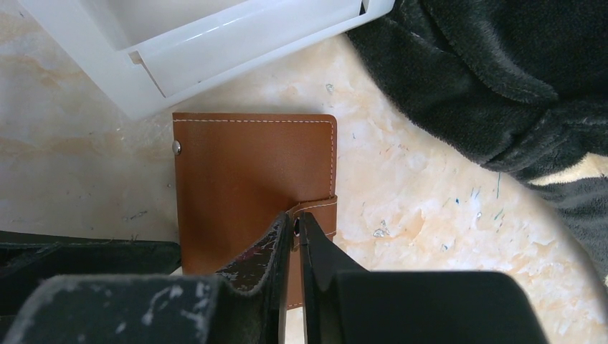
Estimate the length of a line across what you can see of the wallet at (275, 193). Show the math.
Real span ~ 7.7 cm
Edge pixels: (176, 193), (334, 193)
Span in pixels = 334 - 176 = 158 px
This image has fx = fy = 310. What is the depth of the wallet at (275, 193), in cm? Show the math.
Depth = focal length * real span / span in pixels = 310 * 7.7 / 158 = 15.1 cm
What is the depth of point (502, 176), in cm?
22.5
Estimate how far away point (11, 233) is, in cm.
11.1
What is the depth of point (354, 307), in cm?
3.4
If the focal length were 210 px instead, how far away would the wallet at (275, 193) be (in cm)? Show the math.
Depth = focal length * real span / span in pixels = 210 * 7.7 / 158 = 10.2 cm
